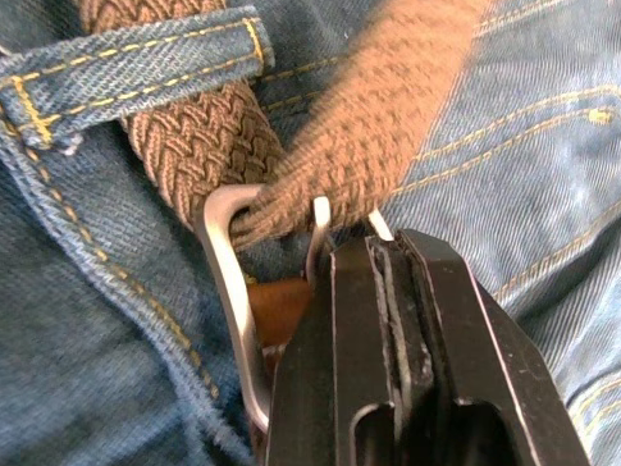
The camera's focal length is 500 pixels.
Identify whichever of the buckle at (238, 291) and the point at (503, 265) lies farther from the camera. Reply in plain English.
In this photo, of the buckle at (238, 291) and the point at (503, 265), the more distant one is the point at (503, 265).
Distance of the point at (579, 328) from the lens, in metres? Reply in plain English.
The point at (579, 328) lies at roughly 0.128 m from the camera.
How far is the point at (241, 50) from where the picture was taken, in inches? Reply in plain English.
The point at (241, 50) appears at a camera distance of 4.0 in.
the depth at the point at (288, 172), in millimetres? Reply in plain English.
Along the camera's viewing axis, the point at (288, 172) is 91 mm out.
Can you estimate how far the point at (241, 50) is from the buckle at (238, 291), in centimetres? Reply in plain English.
Straight-line distance, the buckle at (238, 291) to the point at (241, 50): 4.9 cm.
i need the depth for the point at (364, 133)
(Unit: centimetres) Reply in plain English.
Measured from the camera, the point at (364, 133) is 9.3 cm away.
